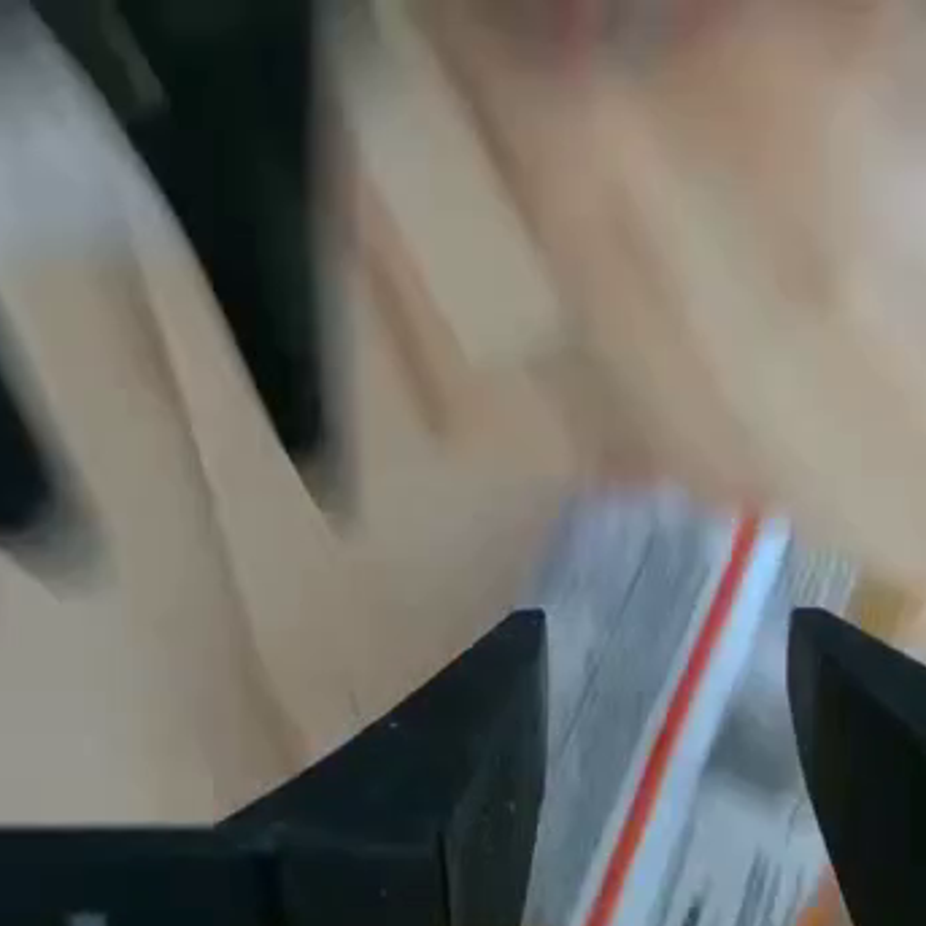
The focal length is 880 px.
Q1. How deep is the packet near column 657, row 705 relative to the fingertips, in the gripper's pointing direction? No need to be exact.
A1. 9 cm

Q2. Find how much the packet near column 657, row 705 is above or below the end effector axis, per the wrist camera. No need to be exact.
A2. 7 cm down

